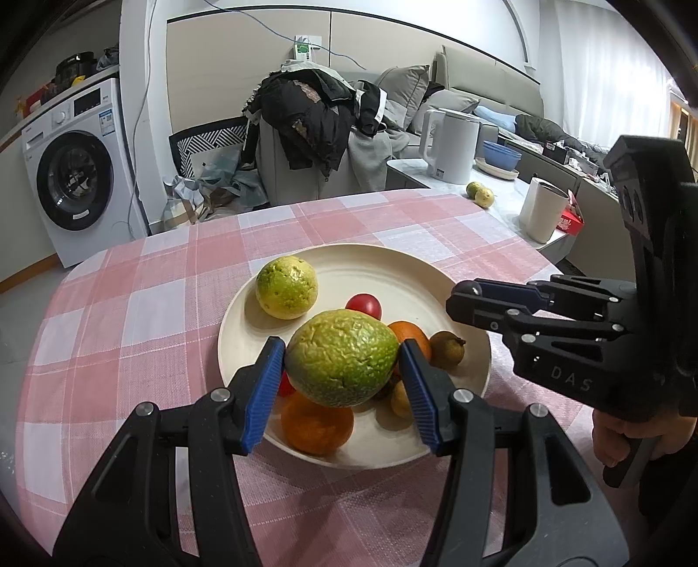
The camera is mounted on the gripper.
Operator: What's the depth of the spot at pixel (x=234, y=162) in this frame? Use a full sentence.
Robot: The depth of the spot at pixel (x=234, y=162) is 57.5 inches.
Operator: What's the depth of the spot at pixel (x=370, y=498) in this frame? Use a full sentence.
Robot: The depth of the spot at pixel (x=370, y=498) is 4.5 inches.
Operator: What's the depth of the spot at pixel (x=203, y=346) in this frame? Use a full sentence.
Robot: The depth of the spot at pixel (x=203, y=346) is 7.6 inches.
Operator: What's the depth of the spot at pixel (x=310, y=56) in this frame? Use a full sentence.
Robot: The depth of the spot at pixel (x=310, y=56) is 49.8 inches.
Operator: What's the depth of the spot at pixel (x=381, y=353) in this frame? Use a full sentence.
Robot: The depth of the spot at pixel (x=381, y=353) is 4.3 inches.
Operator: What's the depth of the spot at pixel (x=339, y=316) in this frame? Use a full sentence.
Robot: The depth of the spot at pixel (x=339, y=316) is 4.5 inches.
